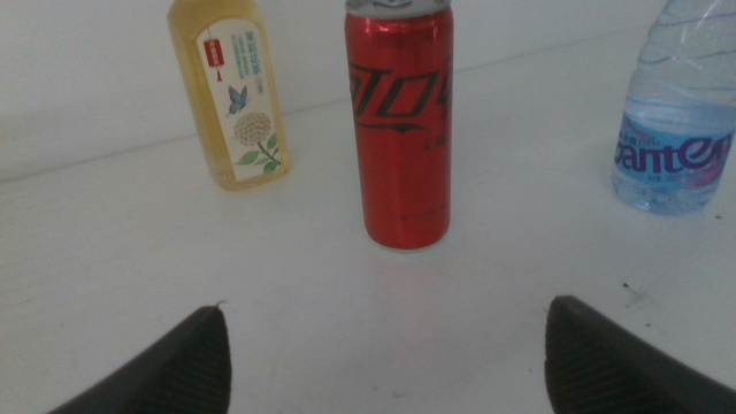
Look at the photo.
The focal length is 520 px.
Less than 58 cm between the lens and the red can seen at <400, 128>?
yes

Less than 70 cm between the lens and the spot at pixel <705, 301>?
yes

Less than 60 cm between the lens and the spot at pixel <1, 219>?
yes

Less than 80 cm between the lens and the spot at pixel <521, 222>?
yes

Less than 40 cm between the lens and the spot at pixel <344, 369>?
yes

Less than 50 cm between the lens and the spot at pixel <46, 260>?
yes

